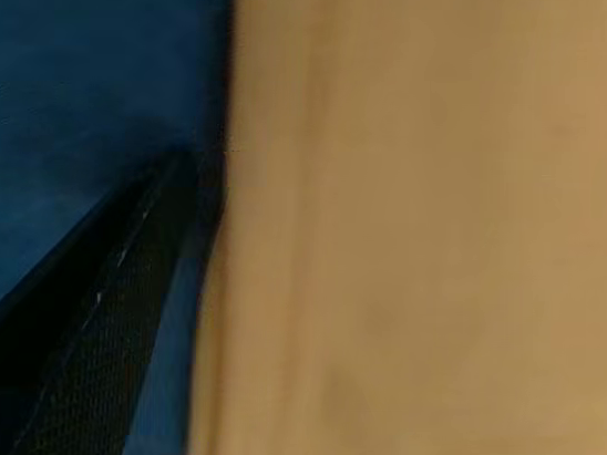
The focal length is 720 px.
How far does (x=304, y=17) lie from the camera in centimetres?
12.8

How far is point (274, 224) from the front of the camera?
0.142 m

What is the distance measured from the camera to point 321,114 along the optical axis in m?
0.137

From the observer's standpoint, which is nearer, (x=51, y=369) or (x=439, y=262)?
(x=51, y=369)

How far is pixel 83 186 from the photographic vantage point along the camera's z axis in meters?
0.135

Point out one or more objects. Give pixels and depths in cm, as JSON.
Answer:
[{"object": "shirt", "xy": [586, 73], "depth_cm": 14.9}]

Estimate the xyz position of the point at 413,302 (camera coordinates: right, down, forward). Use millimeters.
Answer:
(25, 17, 161)

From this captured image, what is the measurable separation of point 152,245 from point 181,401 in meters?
0.062

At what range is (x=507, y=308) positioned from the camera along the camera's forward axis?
0.169 m

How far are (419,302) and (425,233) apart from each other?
17 millimetres

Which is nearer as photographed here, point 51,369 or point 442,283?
point 51,369

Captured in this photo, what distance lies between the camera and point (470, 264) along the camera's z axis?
6.33 inches

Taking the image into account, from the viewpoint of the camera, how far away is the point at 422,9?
0.135m

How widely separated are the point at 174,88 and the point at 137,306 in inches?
1.66

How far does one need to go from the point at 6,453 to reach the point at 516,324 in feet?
0.412

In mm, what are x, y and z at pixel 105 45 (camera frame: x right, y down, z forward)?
(-32, -30, 126)

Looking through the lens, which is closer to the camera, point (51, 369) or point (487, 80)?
point (51, 369)

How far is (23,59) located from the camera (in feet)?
0.408
